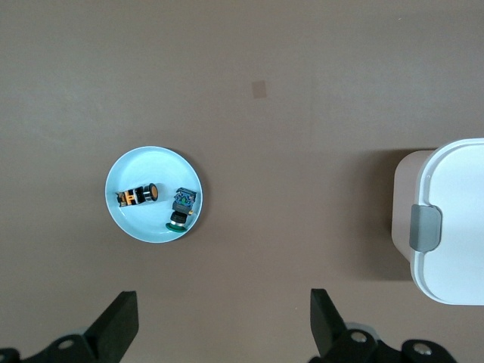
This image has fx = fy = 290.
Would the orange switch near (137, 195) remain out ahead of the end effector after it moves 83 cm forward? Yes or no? no
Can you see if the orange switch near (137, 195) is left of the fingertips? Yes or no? yes
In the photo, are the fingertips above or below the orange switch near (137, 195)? below
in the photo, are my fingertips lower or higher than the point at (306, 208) lower
